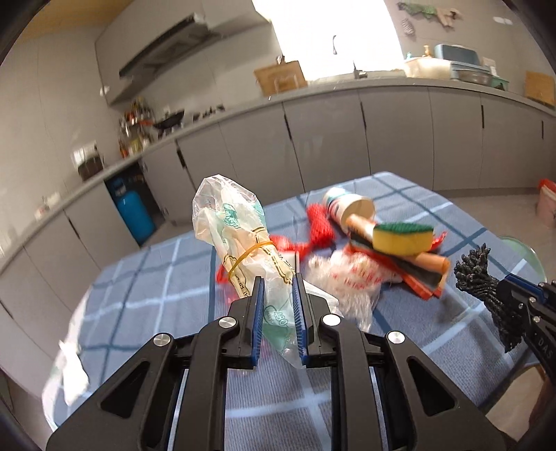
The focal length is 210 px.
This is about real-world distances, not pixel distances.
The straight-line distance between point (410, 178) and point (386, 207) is 96 centimetres.
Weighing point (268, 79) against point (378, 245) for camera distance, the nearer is point (378, 245).
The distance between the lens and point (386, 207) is 39 centimetres.
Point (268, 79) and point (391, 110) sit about 92 centimetres from each other.
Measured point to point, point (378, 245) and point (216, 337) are 22 centimetres apart.
